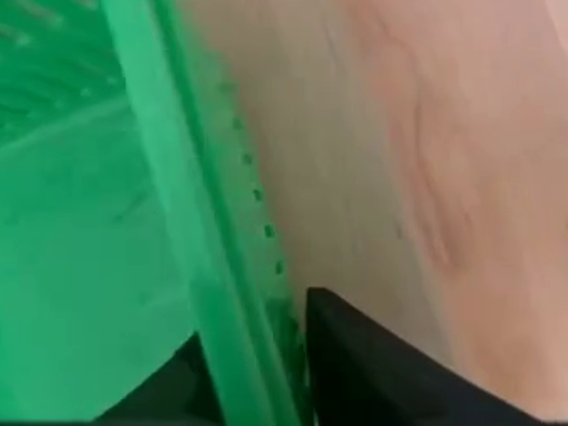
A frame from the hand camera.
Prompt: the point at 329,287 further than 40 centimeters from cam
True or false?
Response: False

